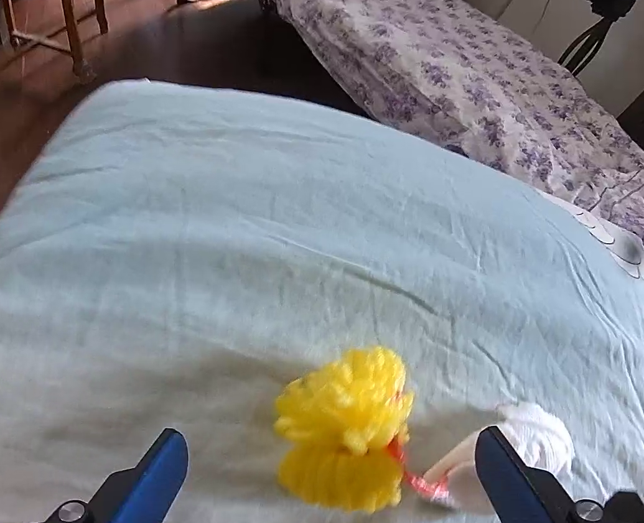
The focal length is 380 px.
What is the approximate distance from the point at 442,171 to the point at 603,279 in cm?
12.8

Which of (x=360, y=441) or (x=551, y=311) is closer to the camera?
(x=360, y=441)

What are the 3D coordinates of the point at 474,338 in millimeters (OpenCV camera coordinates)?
(68, 33, 158)

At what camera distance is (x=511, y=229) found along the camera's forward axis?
194mm

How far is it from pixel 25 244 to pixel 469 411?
0.211 metres

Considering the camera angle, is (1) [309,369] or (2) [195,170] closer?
(1) [309,369]

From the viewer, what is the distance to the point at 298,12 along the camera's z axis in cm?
75.9

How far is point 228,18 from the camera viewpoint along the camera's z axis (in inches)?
48.71

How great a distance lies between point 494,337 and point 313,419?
0.104 m

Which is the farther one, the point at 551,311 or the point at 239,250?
the point at 551,311

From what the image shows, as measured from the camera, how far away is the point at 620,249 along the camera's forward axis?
23.2 centimetres

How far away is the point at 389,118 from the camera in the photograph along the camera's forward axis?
2.284 feet

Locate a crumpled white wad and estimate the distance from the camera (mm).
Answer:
(537, 433), 122 mm

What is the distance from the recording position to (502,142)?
22.22 inches

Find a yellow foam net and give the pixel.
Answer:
(341, 433)

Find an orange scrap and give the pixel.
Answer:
(419, 480)

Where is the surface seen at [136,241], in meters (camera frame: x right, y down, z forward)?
(-0.077, -0.011, 0.146)

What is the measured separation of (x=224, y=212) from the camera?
160mm

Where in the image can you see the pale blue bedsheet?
(220,278)

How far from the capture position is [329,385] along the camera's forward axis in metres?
0.100

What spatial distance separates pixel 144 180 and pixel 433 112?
580 mm
